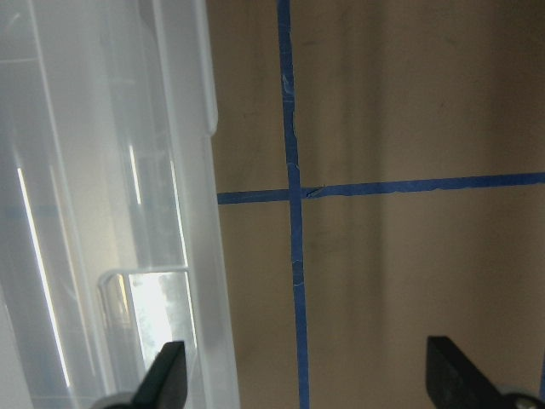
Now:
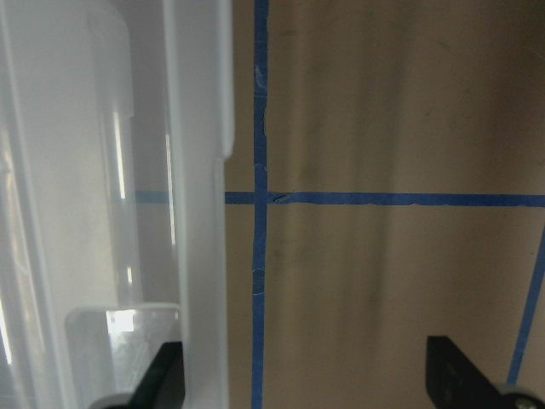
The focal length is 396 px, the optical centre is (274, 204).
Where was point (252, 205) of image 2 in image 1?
[287, 201]
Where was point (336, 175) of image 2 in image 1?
[362, 167]
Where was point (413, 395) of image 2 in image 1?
hidden
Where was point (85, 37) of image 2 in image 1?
[133, 63]
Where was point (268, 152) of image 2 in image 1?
[299, 152]
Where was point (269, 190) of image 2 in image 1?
[302, 186]
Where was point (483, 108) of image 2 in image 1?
[493, 95]
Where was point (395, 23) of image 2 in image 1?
[405, 26]
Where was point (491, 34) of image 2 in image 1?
[494, 27]
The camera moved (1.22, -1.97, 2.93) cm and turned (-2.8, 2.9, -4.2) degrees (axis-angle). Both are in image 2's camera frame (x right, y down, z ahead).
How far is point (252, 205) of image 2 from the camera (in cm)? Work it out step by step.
In image 1: (287, 201)
Lens distortion: small
Without the rotation = (287, 201) rotated by (2.8, -2.9, 4.2) degrees = (268, 182)
Shift in y = 182 − 205 = -23 px
Pixels from centre = 182 − 204 = -22 px
Depth = (focal length × move down − pixels from centre × move ahead) ÷ shift = (396 × (-1.97) − (-22) × 2.93) ÷ (-23) = (-780.12 − (-64.46)) ÷ (-23) = -715.66 ÷ (-23) = 31.1 cm
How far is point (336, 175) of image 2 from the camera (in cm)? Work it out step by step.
In image 1: (362, 167)
Lens distortion: small
Without the rotation = (362, 167) rotated by (2.8, -2.9, 4.2) degrees = (345, 154)
Shift in y = 154 − 175 = -21 px
Pixels from centre = 154 − 204 = -50 px
Depth = (focal length × move down − pixels from centre × move ahead) ÷ shift = (396 × (-1.97) − (-50) × 2.93) ÷ (-21) = (-780.12 − (-146.5)) ÷ (-21) = -633.62 ÷ (-21) = 30.2 cm
